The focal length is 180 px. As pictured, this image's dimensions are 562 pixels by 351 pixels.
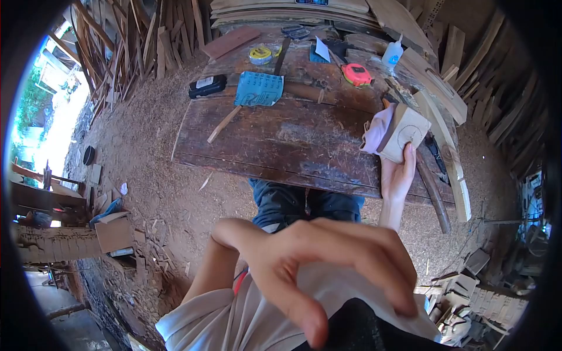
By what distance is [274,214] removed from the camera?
57.2cm

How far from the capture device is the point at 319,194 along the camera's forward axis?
674 mm

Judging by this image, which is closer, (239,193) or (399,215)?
(399,215)

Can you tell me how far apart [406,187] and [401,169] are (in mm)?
41

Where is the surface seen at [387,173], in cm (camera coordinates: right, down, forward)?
(20.5, -1.0, 31.5)

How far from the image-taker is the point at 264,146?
0.369m

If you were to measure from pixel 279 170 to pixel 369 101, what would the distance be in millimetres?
284

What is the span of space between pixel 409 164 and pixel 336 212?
0.329 meters

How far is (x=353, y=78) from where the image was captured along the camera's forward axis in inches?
14.65

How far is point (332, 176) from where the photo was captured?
364 mm

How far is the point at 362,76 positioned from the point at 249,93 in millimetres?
284

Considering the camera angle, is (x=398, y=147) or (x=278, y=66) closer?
(x=398, y=147)

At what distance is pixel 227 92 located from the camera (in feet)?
1.296

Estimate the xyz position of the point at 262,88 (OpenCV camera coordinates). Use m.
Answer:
(-0.049, -0.207, 0.373)

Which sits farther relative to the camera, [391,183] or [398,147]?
[391,183]

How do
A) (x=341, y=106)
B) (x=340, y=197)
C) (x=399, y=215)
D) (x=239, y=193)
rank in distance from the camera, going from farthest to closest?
1. (x=239, y=193)
2. (x=340, y=197)
3. (x=341, y=106)
4. (x=399, y=215)

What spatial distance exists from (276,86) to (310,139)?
0.464 ft

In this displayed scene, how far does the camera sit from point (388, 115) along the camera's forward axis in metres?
0.256

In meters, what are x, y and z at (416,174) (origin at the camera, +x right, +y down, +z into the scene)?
(0.323, -0.009, 0.348)

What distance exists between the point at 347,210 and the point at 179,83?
1800 millimetres

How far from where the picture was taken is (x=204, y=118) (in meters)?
0.382

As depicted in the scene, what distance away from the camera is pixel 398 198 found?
29.2 cm

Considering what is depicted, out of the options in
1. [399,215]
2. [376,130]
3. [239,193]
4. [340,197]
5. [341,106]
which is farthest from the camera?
[239,193]
